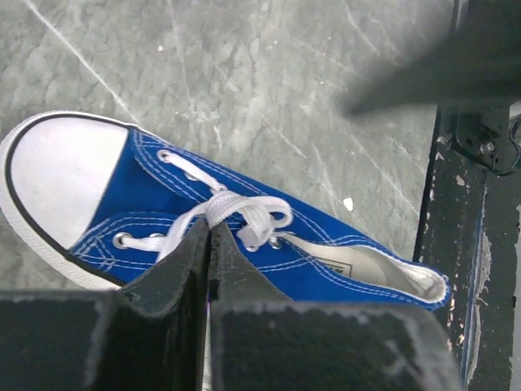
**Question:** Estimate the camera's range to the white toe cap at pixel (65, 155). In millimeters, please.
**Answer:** approx. 184 millimeters

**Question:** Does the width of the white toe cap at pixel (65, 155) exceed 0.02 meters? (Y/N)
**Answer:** Y

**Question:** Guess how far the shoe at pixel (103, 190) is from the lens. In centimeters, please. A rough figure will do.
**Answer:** approx. 19 centimeters

